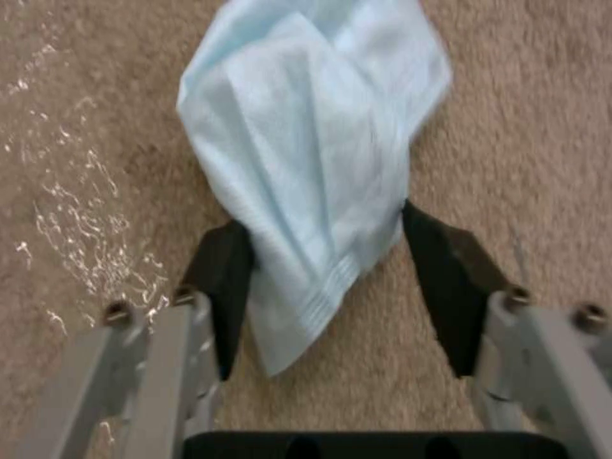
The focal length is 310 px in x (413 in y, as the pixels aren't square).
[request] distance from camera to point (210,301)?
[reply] 3.2 in
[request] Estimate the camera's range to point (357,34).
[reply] 4.7 in
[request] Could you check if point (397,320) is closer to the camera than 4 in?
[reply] No
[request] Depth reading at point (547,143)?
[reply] 6.1 in
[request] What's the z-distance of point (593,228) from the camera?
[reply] 6.4 in
